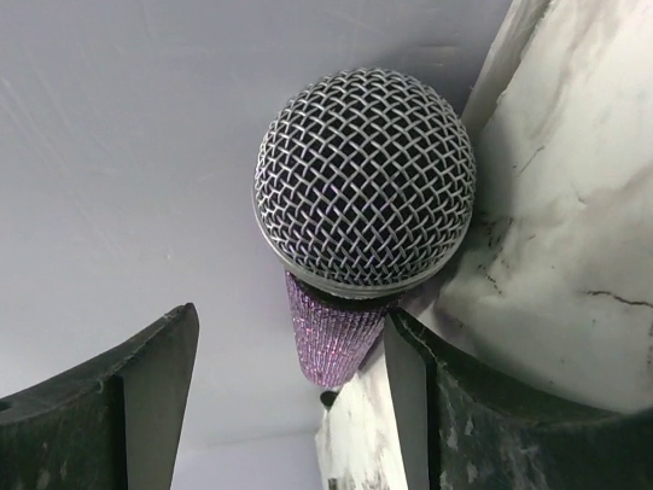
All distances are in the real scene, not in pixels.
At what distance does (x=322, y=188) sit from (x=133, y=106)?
5.4cm

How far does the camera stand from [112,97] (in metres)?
0.112

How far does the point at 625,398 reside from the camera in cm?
7.0

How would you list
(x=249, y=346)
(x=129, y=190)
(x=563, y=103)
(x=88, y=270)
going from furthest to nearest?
(x=249, y=346), (x=88, y=270), (x=129, y=190), (x=563, y=103)

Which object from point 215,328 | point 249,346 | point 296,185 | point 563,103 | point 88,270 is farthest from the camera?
point 249,346

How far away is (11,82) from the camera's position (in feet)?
0.343

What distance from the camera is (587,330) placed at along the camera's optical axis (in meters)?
0.079

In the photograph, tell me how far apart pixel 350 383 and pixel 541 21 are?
0.275m

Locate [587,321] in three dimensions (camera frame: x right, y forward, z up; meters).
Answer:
(0.043, 0.078, -0.013)

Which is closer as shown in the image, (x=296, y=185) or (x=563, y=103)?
(x=563, y=103)

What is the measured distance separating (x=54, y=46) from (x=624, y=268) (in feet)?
0.374

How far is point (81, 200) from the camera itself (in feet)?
0.484

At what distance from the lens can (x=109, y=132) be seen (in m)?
0.122

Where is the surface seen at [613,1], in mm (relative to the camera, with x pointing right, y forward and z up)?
(40, 68, 34)

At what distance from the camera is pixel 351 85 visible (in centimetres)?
10.3

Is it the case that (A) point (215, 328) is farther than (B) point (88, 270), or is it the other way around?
(A) point (215, 328)

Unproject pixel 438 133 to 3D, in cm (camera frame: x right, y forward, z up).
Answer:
(2.3, 9.9, 2.3)

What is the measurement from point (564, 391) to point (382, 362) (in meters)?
0.142

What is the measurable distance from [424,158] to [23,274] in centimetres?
17.6

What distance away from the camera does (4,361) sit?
0.980 ft

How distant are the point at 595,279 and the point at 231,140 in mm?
94

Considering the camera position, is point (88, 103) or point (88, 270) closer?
point (88, 103)

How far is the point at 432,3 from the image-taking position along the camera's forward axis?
0.099 metres
